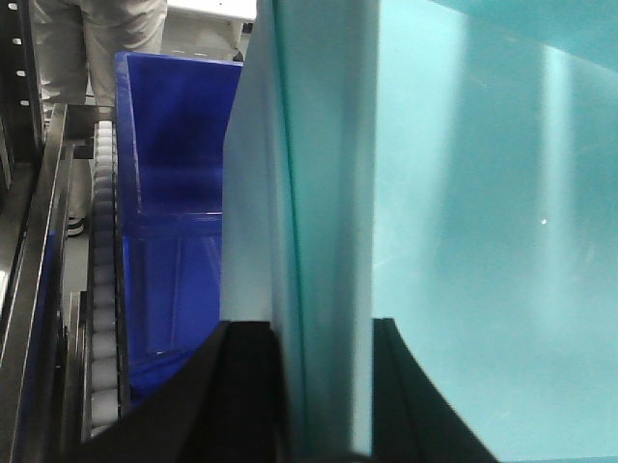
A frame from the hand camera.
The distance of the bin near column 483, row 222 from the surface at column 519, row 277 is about 3 cm.
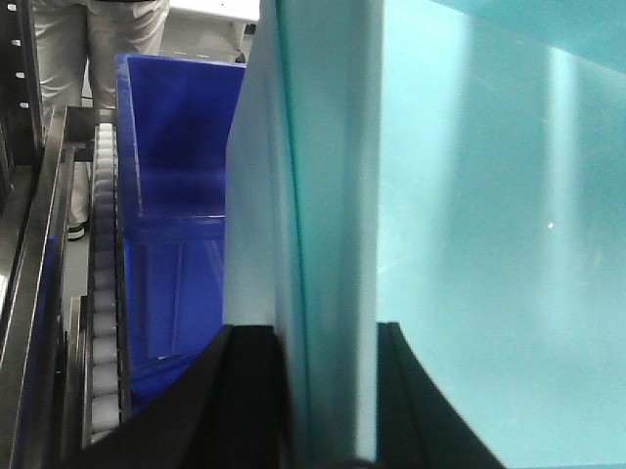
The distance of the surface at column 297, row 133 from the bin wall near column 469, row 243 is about 14 cm.
